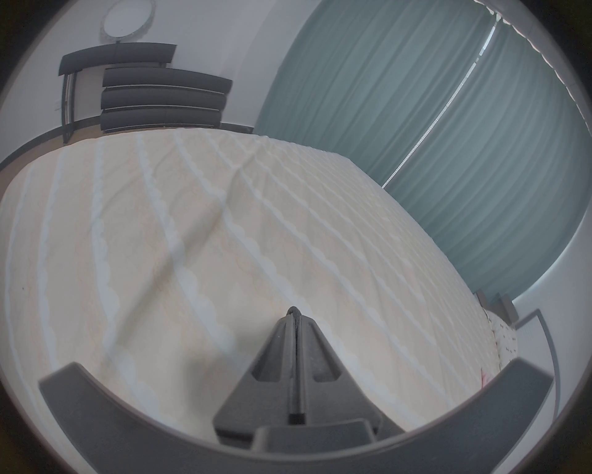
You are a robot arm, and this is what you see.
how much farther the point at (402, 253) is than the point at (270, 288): 226mm
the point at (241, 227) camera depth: 189mm
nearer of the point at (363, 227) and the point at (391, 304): The point at (391, 304)
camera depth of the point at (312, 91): 1230mm
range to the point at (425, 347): 194mm
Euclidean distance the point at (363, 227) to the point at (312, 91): 1659mm
